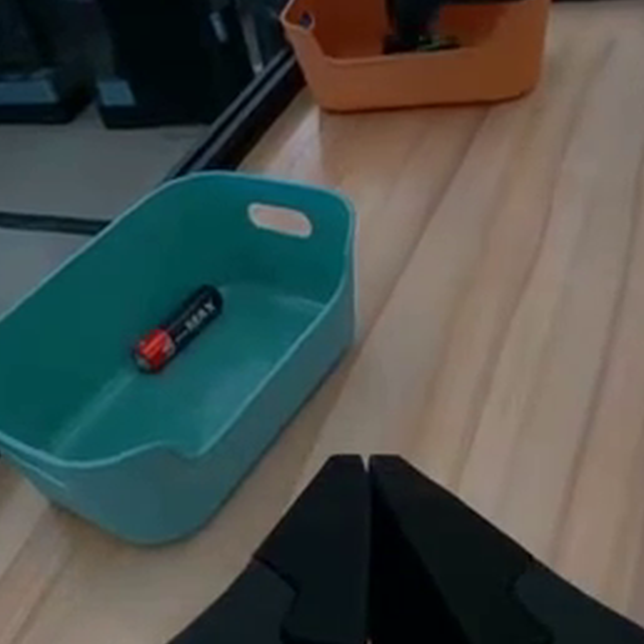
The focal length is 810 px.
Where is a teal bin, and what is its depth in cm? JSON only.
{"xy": [111, 423], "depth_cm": 33.5}
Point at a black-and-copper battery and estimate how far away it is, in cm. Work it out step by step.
Position in the image: (161, 345)
Opposite edges: (139, 366), (218, 290)
Span in the image = sqrt((218 - 139)**2 + (366 - 290)**2) = 110 px
Real span ~ 5.1 cm
Depth = focal length * real span / span in the image = 810 * 5.1 / 110 = 37.6 cm
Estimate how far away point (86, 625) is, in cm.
26.9
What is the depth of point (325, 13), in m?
0.527
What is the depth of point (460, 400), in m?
0.305
